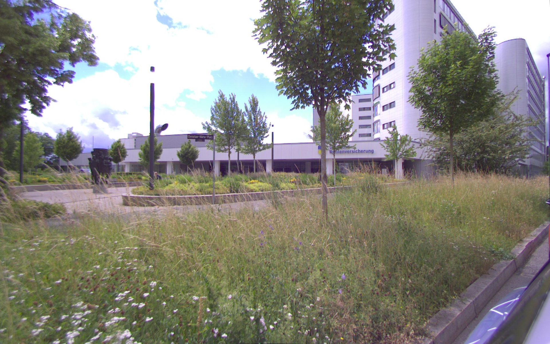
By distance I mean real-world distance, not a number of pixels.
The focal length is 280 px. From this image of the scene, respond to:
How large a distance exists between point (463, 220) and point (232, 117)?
16472mm

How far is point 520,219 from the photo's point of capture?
680cm

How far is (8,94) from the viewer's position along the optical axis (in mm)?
10997

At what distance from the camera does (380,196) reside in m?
8.03

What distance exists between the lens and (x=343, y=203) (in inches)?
302

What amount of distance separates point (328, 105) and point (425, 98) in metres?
7.88

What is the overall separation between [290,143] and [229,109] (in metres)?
25.4

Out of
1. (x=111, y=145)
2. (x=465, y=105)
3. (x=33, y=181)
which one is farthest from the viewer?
(x=111, y=145)

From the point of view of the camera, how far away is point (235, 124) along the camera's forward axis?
19140 millimetres

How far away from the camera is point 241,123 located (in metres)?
20.3

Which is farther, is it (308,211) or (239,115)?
(239,115)

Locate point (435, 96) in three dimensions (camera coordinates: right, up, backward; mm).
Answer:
(6694, 2847, -11612)

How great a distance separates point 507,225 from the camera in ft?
19.4

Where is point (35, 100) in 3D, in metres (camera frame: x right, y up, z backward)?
(-8.85, 2.46, -10.69)

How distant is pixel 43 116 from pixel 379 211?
1287cm

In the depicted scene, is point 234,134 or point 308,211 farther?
point 234,134

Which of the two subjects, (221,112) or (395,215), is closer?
(395,215)

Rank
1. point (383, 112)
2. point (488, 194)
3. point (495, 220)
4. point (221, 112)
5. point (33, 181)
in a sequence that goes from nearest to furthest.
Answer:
point (495, 220), point (488, 194), point (221, 112), point (33, 181), point (383, 112)

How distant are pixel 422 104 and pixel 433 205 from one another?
687 centimetres

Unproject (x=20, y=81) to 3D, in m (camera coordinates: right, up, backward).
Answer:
(-9.25, 3.08, -10.48)

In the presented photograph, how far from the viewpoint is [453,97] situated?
10.8 m

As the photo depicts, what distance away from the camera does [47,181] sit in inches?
1000

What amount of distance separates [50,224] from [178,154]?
3756 centimetres
